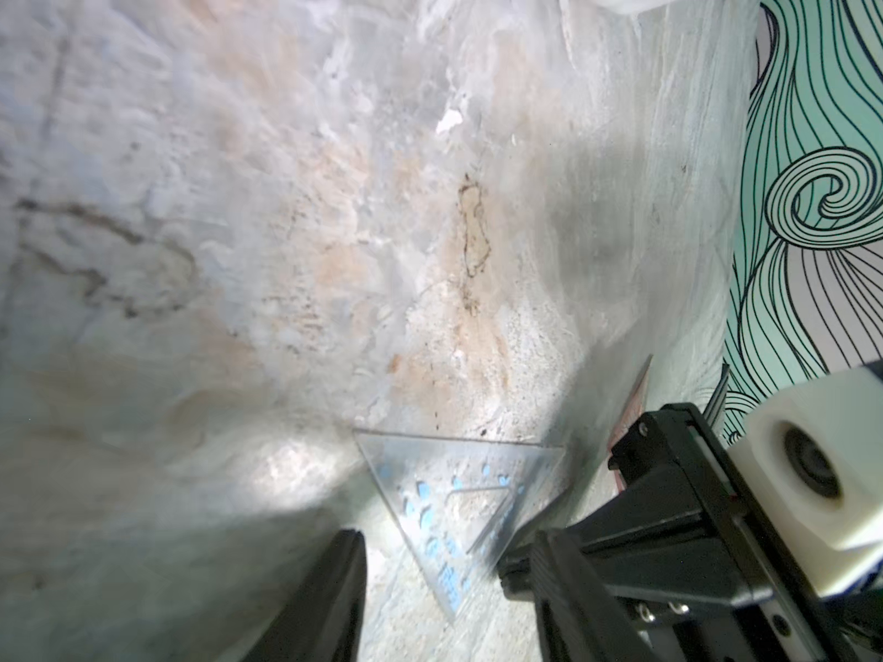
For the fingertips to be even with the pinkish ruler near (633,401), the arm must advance 0.148 meters.
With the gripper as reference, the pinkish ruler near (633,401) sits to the right.
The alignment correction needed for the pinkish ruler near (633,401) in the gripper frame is 0.129 meters to the right and 0.065 meters down.
